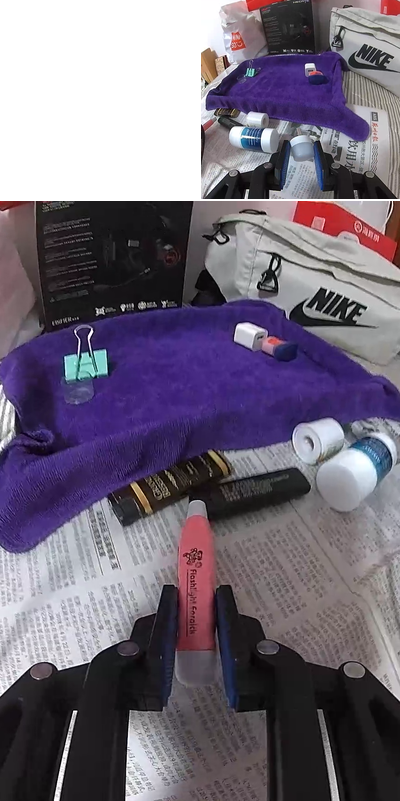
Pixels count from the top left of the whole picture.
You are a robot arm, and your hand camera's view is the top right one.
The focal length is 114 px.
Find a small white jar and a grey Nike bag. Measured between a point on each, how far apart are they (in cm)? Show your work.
Small white jar: pixel (302, 148), depth ≈ 10.7 cm
Grey Nike bag: pixel (383, 57), depth ≈ 18.7 cm
Gap in the image plane ≈ 24.6 cm
Depth gap = 18.7 − 10.7 = 8.0 cm
Total distance = √(gap in the image plane² + depth gap²) = √(24.6² + 8.0²) = 25.9 cm
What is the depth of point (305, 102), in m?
0.169
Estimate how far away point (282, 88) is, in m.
0.255
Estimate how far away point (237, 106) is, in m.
0.212
